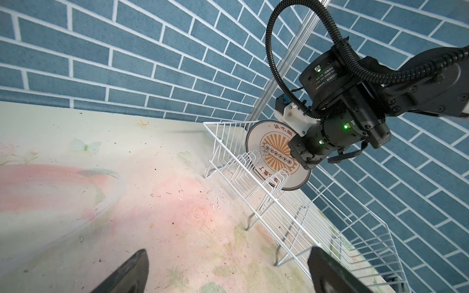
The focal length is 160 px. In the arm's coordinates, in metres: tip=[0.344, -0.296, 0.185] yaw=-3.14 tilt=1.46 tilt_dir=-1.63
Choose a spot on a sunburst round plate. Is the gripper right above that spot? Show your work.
Sunburst round plate: pixel (269, 134)
Where the gripper would land: below the image
Gap right in the image ≈ 0.149 m
Gap up in the image ≈ 0.349 m
Image right, in the arm's axes = (cos(yaw), sin(yaw)) = (cos(-3.14), sin(-3.14)) = (-1.000, -0.002)
Image up, in the arm's axes = (-sin(yaw), cos(yaw)) = (0.002, -1.000)
Move = gap right · image right + gap up · image up = 0.149 · (-1.000, -0.002) + 0.349 · (0.002, -1.000) = (-0.148, -0.349) m
Goal = tip + move = (0.344, -0.296) + (-0.148, -0.349) = (0.196, -0.645) m
Distance to move = √((-0.148)² + (-0.349)²) = 0.379 m
Lined up (within 0.02 m)? 0.379 ≥ 0.02, so no
